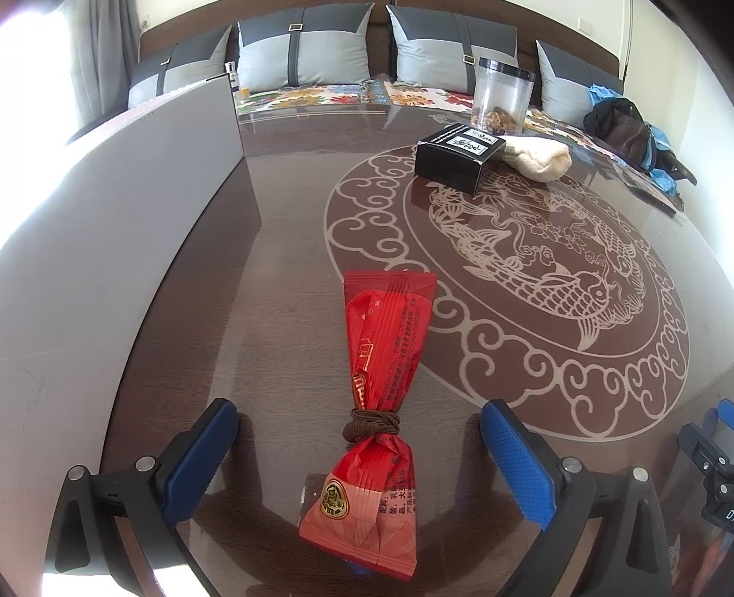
If I'm looking through this camera, how far away is the point at column 465, row 291? Say it as you would aloud.

sixteen centimetres

If I'm looking through this camera, how far away is the point at column 352, row 533? Say it as you would aloud.

six centimetres

If I'm looking through this camera, how far away is the point at column 449, row 536? Say it as you would aloud.

eight centimetres

If I'm looking through this camera, how far away is the point at column 176, row 137? Say it as you would aloud.

fifteen centimetres

If I'm looking through this camera, how far away is the point at column 479, row 230? Say it as you would aloud.

nineteen centimetres

